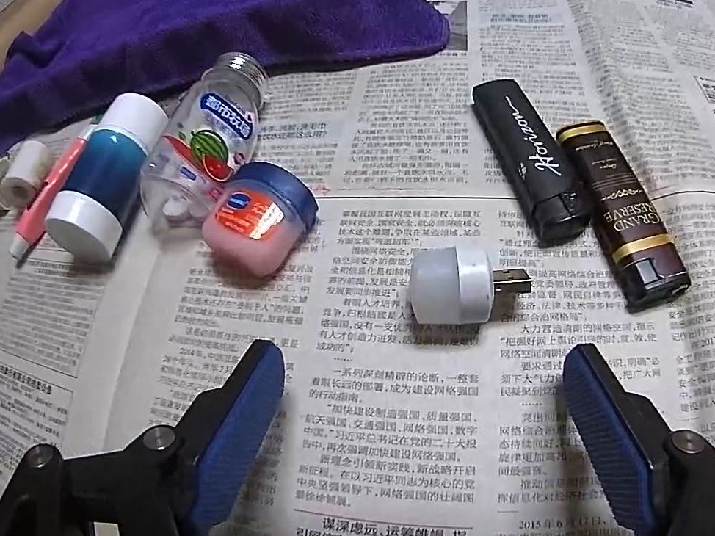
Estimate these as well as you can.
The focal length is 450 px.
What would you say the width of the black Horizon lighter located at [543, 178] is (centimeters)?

2.4 centimeters

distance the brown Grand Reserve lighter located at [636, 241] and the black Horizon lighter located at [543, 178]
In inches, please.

1.6 inches

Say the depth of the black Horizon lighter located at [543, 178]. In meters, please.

0.156 meters

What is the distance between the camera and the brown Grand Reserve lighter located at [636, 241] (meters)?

0.140 meters

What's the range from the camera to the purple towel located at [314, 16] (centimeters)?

20.4 centimeters

